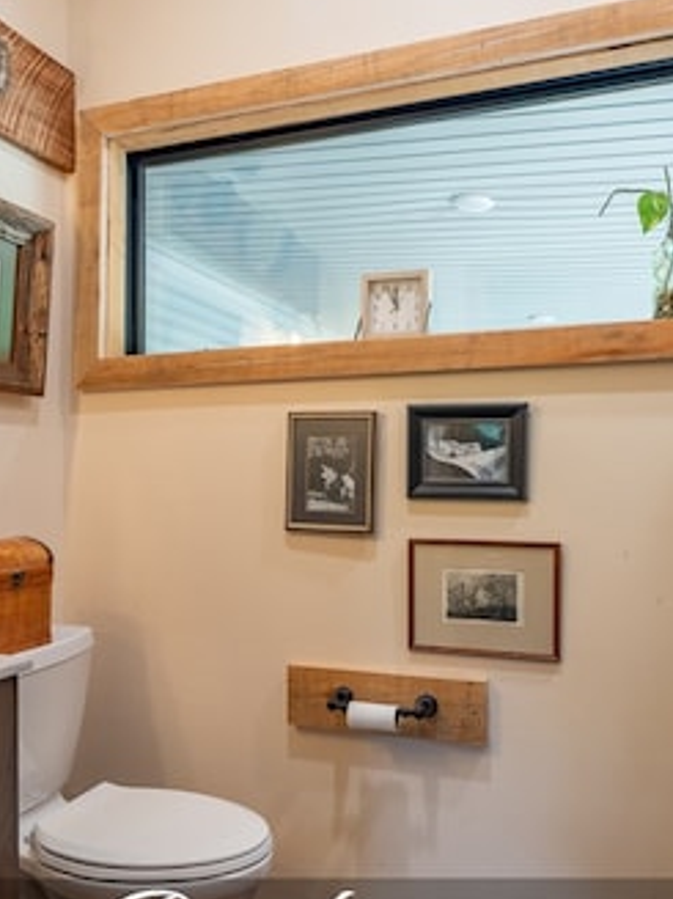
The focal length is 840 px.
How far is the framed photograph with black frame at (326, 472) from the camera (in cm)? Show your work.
Edges: (331, 411), (331, 532)
Real size ≈ 26.9 cm
Apparent size = 532 - 411 = 121 px
Depth = focal length * real size / apparent size = 840 * 26.9 / 121 = 186.7 cm
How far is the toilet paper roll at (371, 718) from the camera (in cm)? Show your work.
Edges: (344, 714), (398, 721)
Real size ≈ 11.4 cm
Apparent size = sqrt((398 - 344)^2 + (721 - 714)^2) = 54 px
Depth = focal length * real size / apparent size = 840 * 11.4 / 54 = 177.3 cm
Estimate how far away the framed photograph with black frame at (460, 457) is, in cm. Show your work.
Edges: (407, 451), (527, 451)
Real size ≈ 25.4 cm
Apparent size = 527 - 407 = 120 px
Depth = focal length * real size / apparent size = 840 * 25.4 / 120 = 177.8 cm
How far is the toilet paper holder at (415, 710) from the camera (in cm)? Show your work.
Edges: (327, 699), (438, 709)
Real size ≈ 23.6 cm
Apparent size = sqrt((438 - 327)^2 + (709 - 699)^2) = 111 px
Depth = focal length * real size / apparent size = 840 * 23.6 / 111 = 178.6 cm
